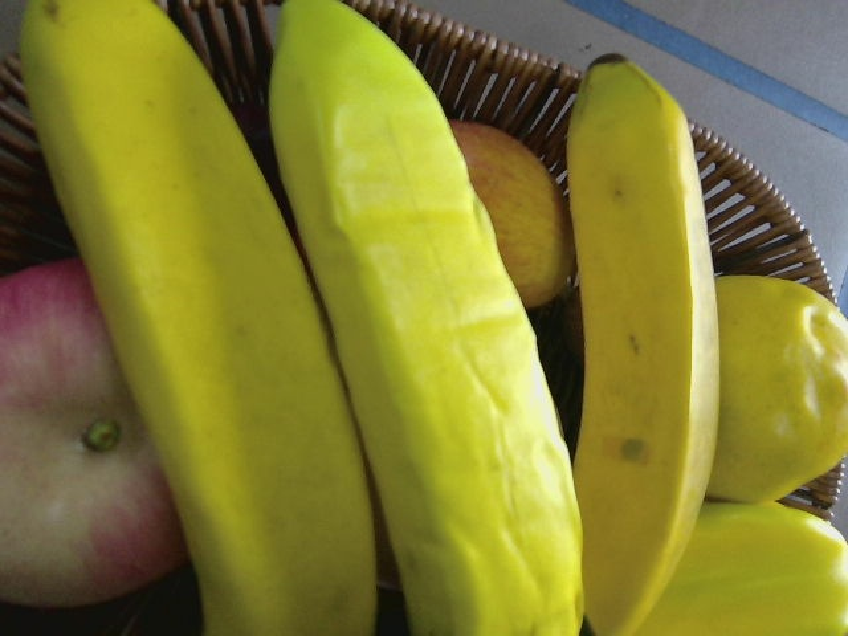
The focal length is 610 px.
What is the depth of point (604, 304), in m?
0.151
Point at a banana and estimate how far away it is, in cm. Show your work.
Position in the image: (204, 290)
Endpoints: (115, 346), (307, 281)
Size in the image = √((307 − 115)² + (346 − 281)²) = 203 px
Real size ≈ 3.5 cm
Distance = focal length × real size / size in the image = 610 × 3.5 / 203 = 10.5 cm
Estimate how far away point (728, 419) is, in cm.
17.4
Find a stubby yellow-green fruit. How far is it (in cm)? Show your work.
Position in the image: (785, 334)
Endpoints: (777, 497), (785, 280)
Size in the image = √((785 − 777)² + (497 − 280)²) = 217 px
Real size ≈ 6.6 cm
Distance = focal length × real size / size in the image = 610 × 6.6 / 217 = 18.6 cm
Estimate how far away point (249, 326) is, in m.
0.107
